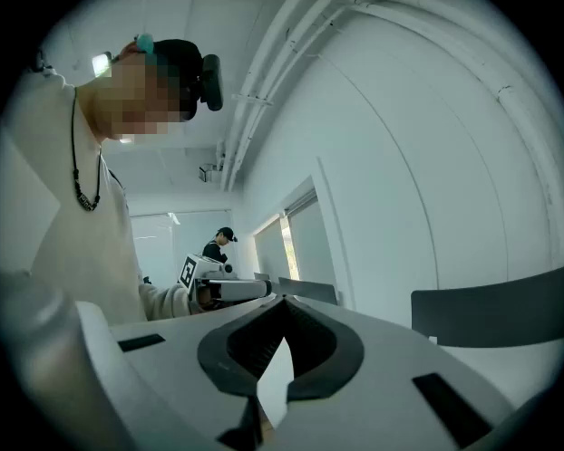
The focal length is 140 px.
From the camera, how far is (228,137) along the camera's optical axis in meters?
1.909

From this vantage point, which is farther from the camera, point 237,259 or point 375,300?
point 237,259

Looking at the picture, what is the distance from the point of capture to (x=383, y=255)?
0.580 meters

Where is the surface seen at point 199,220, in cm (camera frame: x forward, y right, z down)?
(244.0, -159.6, -10.1)

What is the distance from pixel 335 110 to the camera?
778mm

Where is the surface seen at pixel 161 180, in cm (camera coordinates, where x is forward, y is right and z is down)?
(219.2, -243.1, -91.5)

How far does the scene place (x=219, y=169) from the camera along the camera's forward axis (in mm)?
2564

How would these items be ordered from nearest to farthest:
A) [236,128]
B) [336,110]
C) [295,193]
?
[336,110], [295,193], [236,128]

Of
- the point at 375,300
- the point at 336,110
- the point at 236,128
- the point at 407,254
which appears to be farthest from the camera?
the point at 236,128

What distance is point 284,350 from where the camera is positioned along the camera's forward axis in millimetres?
532

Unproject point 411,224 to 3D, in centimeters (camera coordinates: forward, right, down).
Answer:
(46.4, 56.4, -0.8)

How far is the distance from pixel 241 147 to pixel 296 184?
1322mm

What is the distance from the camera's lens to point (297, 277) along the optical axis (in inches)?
61.67

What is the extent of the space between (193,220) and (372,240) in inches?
110.35

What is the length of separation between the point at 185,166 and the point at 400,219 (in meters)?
3.481

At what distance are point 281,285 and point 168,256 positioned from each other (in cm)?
218.4

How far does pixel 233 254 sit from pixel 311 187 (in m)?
1.980

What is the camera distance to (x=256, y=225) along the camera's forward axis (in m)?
2.177

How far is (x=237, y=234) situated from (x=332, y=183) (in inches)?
87.25

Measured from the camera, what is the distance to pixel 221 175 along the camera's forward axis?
8.707 feet

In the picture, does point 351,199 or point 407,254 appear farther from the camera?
point 351,199

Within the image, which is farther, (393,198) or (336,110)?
(336,110)

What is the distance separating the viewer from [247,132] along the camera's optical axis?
166.0cm
